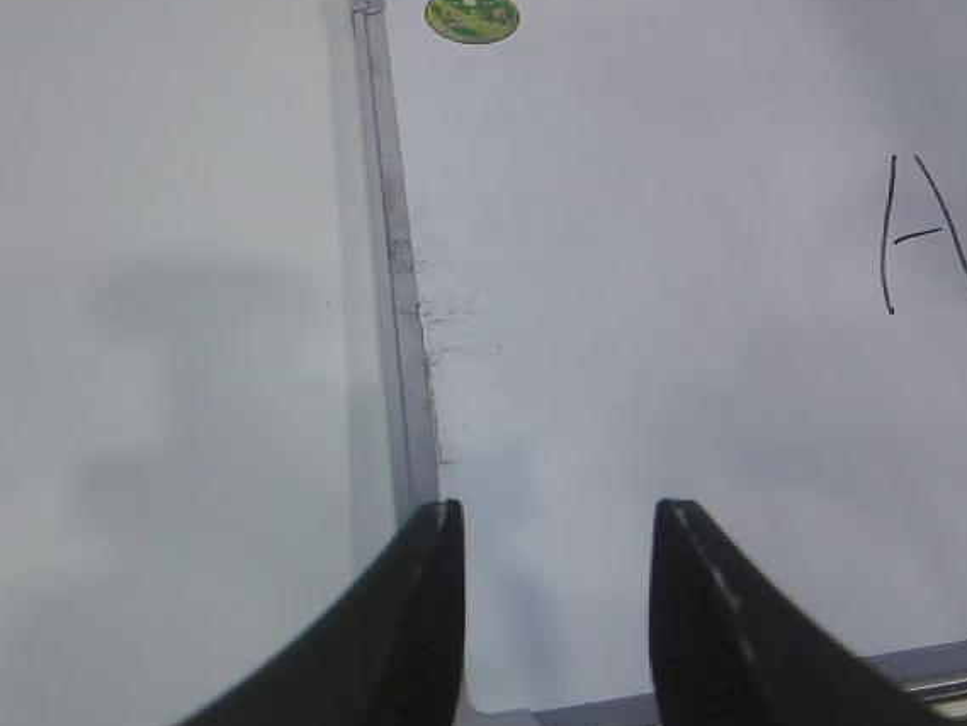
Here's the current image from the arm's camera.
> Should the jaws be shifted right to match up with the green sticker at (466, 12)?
No
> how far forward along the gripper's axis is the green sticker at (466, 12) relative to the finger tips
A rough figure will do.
43 centimeters
